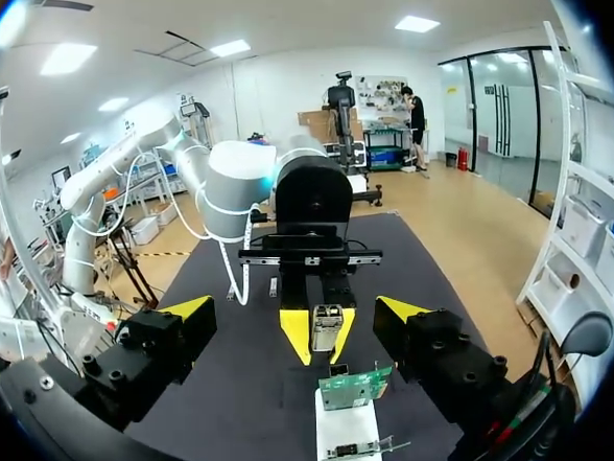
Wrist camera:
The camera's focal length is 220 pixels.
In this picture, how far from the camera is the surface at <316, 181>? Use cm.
18.7
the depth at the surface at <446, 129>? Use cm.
381.6
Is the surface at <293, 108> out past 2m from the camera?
Yes.
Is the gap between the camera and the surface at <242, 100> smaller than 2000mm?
No.
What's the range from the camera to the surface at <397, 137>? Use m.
3.751
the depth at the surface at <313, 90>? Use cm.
347.0
